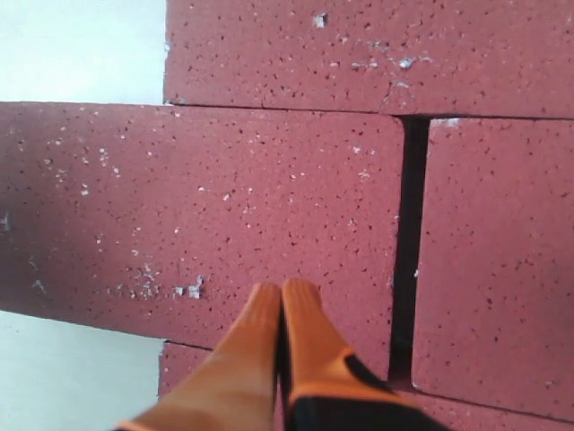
**Question:** Determine the axial distance between the fingertips and the brick near <495, 319>. No need to be exact. Use a full sentence.
**Answer:** Ignoring sideways offset, the brick near <495, 319> is ahead of the fingertips along the approach axis by 52 mm.

**Question:** pointing at the brick near <495, 319>: required horizontal and vertical move
No need to be exact. Use a full sentence.
**Answer:** The gripper is lined up with the brick near <495, 319> once it moves 88 mm right and 40 mm down.

